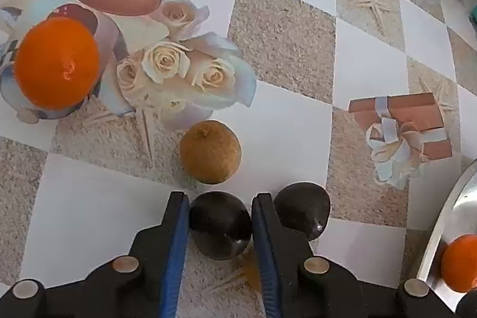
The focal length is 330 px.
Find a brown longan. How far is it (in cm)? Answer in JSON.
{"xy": [211, 153], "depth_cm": 13.0}
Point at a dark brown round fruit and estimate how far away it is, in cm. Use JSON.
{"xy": [219, 231], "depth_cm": 11.7}
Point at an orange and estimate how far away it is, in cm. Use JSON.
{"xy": [58, 63], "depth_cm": 11.1}
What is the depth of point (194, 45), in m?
0.163
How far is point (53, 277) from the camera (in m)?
0.113
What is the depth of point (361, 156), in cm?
17.4
